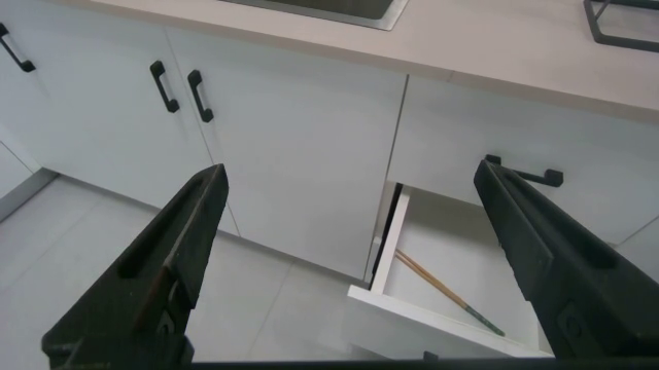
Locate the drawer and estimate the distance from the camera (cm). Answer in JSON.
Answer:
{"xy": [383, 256], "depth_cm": 55.9}

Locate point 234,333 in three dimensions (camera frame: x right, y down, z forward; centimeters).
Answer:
(-25.8, 41.0, 94.0)

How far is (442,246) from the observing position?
2.378 ft

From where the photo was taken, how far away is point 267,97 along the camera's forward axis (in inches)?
22.03

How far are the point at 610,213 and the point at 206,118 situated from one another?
2.268ft

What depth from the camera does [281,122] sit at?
0.594m

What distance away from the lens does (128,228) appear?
1130mm

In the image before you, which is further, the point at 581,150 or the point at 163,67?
the point at 163,67

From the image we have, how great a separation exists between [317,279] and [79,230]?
82.6cm

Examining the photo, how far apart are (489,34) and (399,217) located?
1.069 feet

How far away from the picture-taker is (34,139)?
1008 millimetres

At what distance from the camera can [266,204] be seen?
815 millimetres

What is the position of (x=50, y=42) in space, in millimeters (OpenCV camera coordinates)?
(-540, -289, 650)

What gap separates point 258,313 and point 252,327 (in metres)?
0.040

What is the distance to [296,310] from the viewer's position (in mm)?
976

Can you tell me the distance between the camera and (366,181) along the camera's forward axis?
0.633m

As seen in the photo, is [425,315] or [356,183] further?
[356,183]

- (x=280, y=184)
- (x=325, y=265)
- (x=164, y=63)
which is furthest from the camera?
(x=325, y=265)
